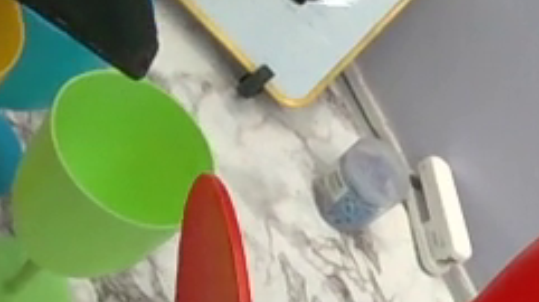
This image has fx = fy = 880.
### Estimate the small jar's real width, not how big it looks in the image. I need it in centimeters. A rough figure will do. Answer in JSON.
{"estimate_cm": 8}

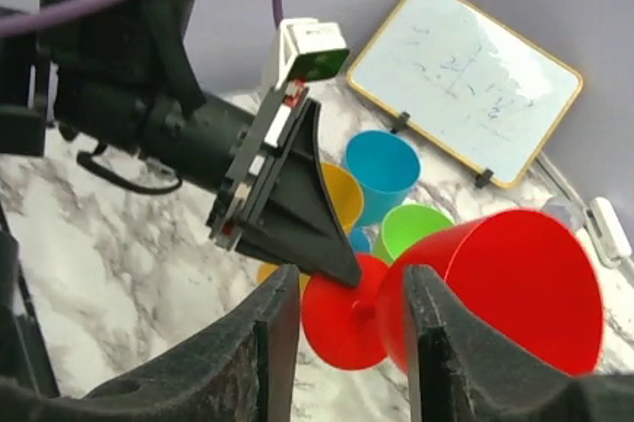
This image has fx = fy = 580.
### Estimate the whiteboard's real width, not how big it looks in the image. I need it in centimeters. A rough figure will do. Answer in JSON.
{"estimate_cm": 21}

